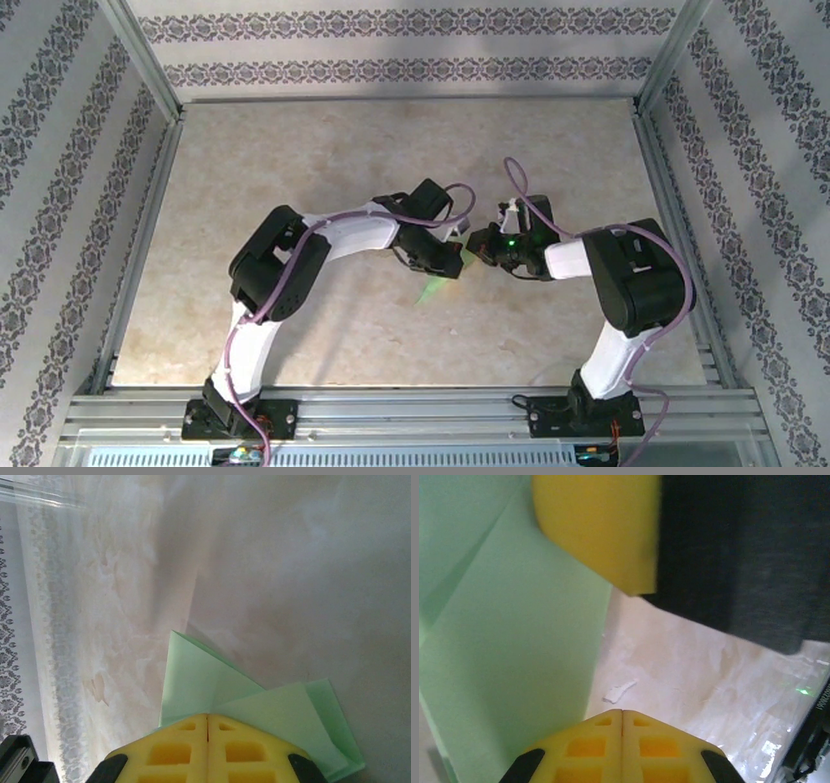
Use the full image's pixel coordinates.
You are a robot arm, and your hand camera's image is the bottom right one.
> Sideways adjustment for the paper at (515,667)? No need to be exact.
3cm to the left
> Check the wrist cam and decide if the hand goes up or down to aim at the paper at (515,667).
Up
